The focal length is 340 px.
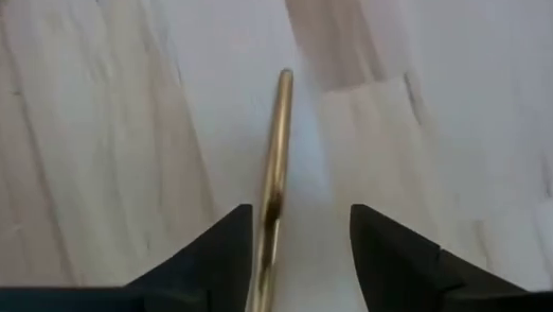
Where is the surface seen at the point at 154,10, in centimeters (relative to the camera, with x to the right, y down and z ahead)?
(-4.5, -5.3, 12.4)

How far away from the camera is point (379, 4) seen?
0.440 feet

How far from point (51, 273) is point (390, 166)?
0.429 ft

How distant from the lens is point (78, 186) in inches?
4.69

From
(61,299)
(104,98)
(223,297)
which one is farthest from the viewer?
(104,98)

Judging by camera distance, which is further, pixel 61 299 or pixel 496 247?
pixel 496 247

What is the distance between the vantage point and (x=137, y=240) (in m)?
0.121

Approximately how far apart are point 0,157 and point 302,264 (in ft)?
0.376

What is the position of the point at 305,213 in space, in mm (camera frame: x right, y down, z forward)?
(11, 22, 129)

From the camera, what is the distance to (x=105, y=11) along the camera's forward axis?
0.122 meters

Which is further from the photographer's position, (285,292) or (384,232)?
(285,292)

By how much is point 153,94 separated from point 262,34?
0.152 ft

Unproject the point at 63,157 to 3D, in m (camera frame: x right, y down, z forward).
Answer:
(-0.076, 0.001, 0.119)

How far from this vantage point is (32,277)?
0.380 ft

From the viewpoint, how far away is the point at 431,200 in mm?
135

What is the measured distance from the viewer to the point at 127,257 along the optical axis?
12.1 cm

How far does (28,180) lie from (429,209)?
150mm

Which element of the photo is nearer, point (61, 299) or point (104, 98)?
point (61, 299)

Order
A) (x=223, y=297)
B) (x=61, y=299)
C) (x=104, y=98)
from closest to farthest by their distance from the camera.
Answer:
(x=61, y=299) < (x=223, y=297) < (x=104, y=98)

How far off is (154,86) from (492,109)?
0.437 feet

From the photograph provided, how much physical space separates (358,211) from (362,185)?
36 mm

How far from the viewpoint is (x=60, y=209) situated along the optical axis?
0.387 ft

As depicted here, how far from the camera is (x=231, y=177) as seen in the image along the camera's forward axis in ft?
0.414
